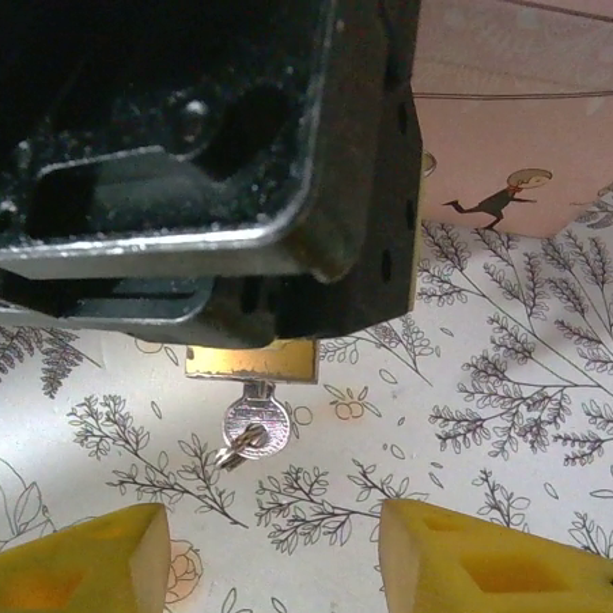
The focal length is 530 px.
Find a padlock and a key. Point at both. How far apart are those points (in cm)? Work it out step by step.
Padlock: at (253, 362), depth ≈ 11.8 cm
Key: at (254, 420), depth ≈ 12.6 cm
Gap across the image ≈ 1.4 cm
Depth gap = 12.6 − 11.8 = 0.8 cm
Total distance = √(gap across the image² + depth gap²) = √(1.4² + 0.8²) = 1.6 cm
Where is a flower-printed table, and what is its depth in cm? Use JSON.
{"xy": [537, 409], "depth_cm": 17.3}
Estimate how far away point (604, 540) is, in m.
0.161
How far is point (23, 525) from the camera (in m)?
0.141
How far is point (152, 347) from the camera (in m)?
0.163
